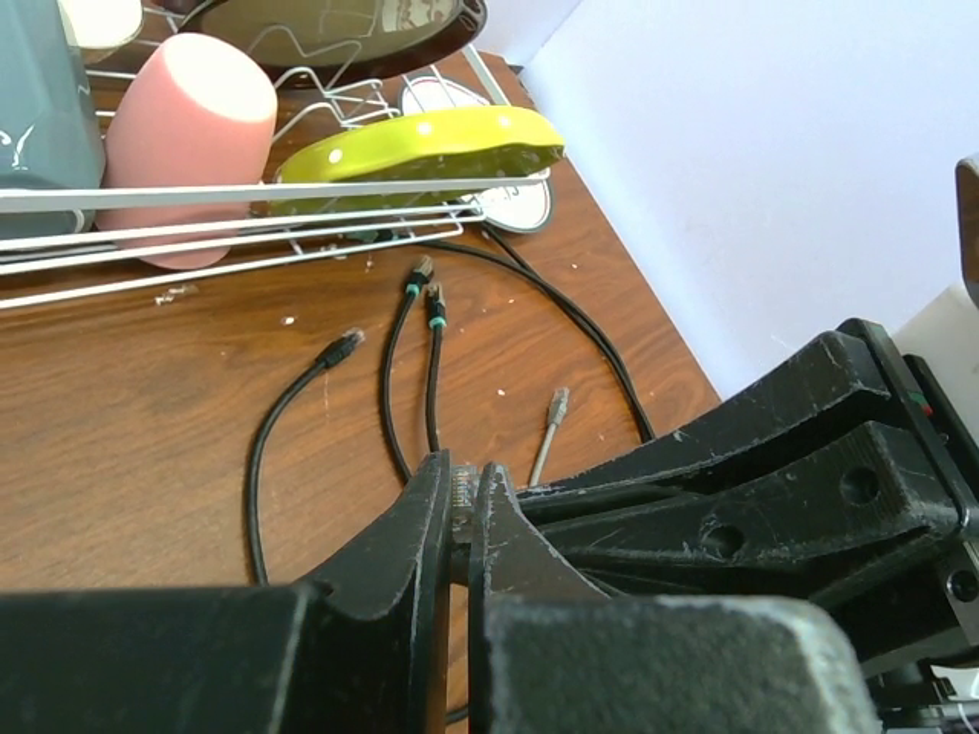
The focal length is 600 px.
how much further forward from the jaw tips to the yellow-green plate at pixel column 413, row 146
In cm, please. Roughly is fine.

20 cm.

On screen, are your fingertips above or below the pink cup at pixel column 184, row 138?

Below.

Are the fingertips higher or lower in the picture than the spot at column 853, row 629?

Higher.

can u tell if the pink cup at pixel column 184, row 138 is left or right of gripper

Left.

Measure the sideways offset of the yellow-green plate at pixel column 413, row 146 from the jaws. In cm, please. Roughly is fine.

3 cm to the left.

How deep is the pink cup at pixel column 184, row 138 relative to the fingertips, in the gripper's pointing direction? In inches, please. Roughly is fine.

7 in.

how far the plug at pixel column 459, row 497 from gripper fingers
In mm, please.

23 mm.

